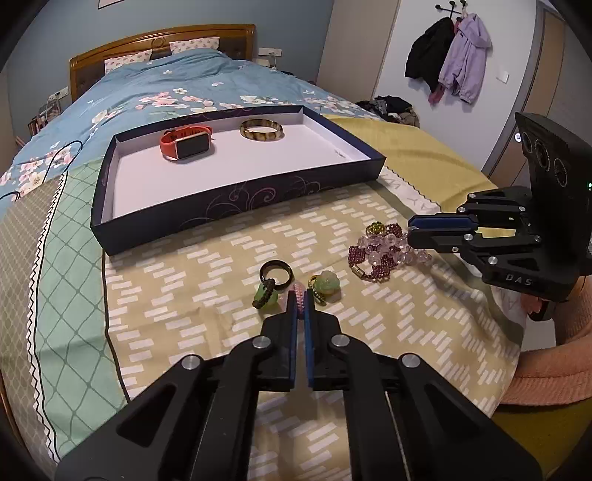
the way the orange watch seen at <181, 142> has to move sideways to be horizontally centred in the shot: right.
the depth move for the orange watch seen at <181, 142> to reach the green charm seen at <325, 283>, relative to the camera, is closer
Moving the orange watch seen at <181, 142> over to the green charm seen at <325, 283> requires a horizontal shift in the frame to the right.
